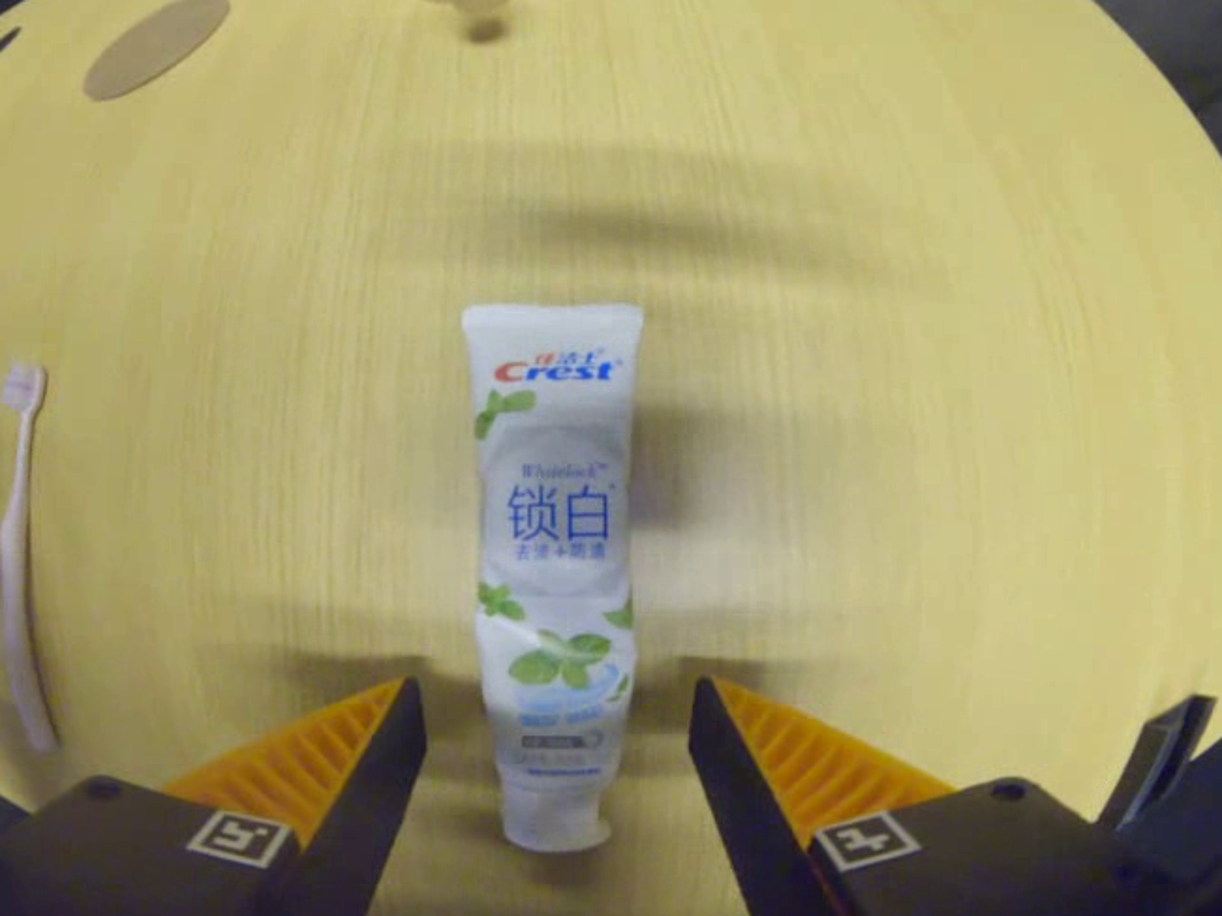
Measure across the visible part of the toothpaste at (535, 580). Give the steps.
Real size ~ 3.4 cm
Edge pixels: (479, 580), (629, 580)
Size in pixels = 629 - 479 = 150 px
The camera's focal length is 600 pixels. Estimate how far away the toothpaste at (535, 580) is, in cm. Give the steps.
Distance from the camera = focal length * real size / size in pixels = 600 * 3.4 / 150 = 13.6 cm
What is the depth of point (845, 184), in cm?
16.7
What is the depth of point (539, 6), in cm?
18.2
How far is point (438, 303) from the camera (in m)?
0.166
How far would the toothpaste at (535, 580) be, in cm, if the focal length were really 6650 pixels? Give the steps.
Distance from the camera = focal length * real size / size in pixels = 6650 * 3.4 / 150 = 150.7 cm
